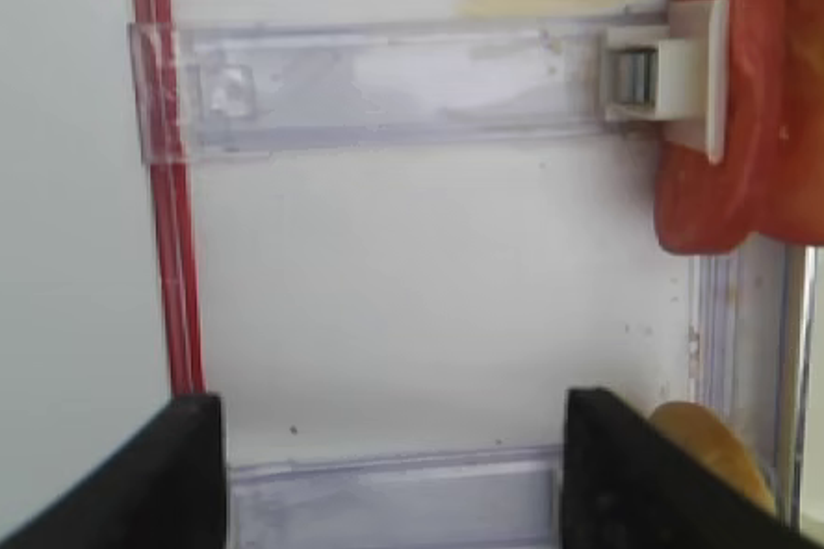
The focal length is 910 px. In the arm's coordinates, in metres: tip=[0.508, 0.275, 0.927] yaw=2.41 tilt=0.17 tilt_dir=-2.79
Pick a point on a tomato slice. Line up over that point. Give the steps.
Tomato slice: pixel (708, 204)
Where the gripper would land: (347, 222)
Gap right in the image ≈ 0.090 m
Gap up in the image ≈ 0.012 m
Image right, in the arm's axes = (cos(yaw), sin(yaw)) = (cos(2.41), sin(2.41)) = (-0.744, 0.668)
Image up, in the arm's axes = (-sin(yaw), cos(yaw)) = (-0.668, -0.744)
Move = gap right × image right + gap up × image up = 0.090 × (-0.744, 0.668) + 0.012 × (-0.668, -0.744) = (-0.075, 0.051) m
Target = tip + move = (0.508, 0.275) + (-0.075, 0.051) = (0.433, 0.326) m
Distance to move = √((-0.075)² + 0.051²) = 0.091 m
Already lined up (within 0.02 m)? 0.091 ≥ 0.02, so no
